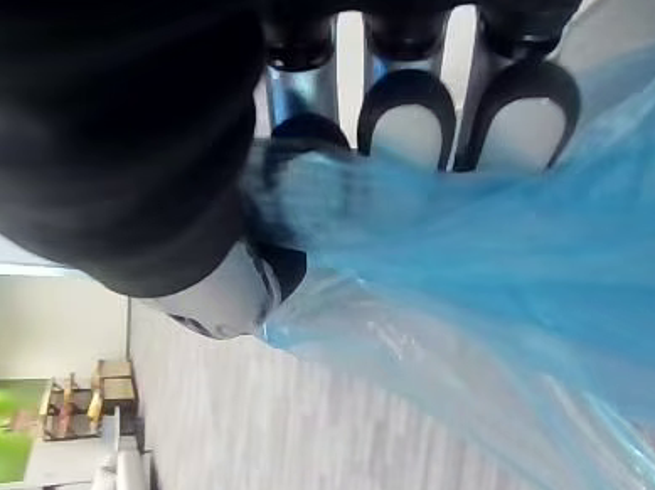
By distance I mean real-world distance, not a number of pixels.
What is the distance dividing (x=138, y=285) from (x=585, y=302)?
0.075 m

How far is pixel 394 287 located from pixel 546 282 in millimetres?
27

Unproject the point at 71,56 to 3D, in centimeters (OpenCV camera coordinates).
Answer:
(-2.1, -1.6, 4.3)

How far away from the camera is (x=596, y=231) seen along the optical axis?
0.090 metres

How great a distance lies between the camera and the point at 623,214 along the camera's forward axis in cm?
9.1

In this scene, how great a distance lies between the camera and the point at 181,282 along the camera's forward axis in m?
0.073

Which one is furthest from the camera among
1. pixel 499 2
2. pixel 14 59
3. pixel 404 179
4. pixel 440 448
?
pixel 440 448

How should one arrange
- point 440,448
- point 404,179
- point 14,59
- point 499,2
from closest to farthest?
1. point 14,59
2. point 499,2
3. point 404,179
4. point 440,448

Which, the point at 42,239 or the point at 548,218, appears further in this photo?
the point at 548,218

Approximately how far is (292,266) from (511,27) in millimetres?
51

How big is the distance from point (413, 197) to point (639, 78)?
7.9 cm

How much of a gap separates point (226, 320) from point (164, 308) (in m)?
0.013

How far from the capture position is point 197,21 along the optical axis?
0.163ft

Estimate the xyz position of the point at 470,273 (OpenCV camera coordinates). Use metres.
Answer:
(0.026, 0.005, 0.095)

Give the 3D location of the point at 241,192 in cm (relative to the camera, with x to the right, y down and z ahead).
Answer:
(-1.3, -0.8, 8.0)

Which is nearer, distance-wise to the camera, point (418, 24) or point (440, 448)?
point (418, 24)

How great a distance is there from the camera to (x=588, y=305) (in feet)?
0.300

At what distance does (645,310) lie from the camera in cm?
9.0

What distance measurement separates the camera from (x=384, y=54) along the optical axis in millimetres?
81

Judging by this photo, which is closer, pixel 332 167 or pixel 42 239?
pixel 42 239

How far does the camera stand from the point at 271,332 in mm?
104

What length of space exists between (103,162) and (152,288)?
26 millimetres

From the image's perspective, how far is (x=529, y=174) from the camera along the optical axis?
0.093 m
